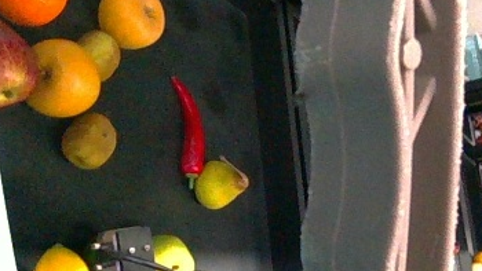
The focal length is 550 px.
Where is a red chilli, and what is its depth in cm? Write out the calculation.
Position in the image: (187, 127)
Edge pixels: (186, 87), (195, 175)
Apparent size = √((195 − 186)² + (175 − 87)²) = 88 px
Physical size ≈ 13.1 cm
Distance from the camera = focal length × physical size / apparent size = 550 × 13.1 / 88 = 81.9 cm
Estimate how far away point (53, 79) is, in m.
0.54
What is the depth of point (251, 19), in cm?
102.3
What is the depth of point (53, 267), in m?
0.52
